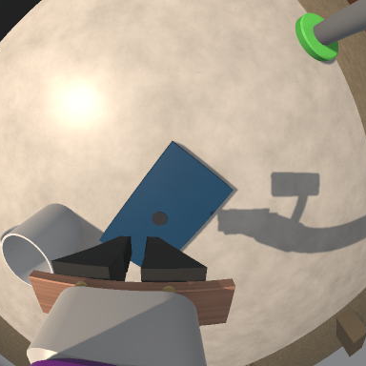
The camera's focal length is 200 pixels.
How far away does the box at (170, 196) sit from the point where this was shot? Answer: It's roughly 27.0 cm from the lens.
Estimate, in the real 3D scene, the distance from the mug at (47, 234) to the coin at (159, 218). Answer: Roughly 15.4 cm in a straight line.
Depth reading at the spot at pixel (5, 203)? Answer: 28.2 cm or so.
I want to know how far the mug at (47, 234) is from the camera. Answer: It's 21.4 cm away.
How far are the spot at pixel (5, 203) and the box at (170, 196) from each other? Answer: Looks like 32.1 cm.
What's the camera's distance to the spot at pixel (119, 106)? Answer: I'd say 26.1 cm.
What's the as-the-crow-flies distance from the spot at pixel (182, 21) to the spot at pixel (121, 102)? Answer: The distance is about 15.4 cm.
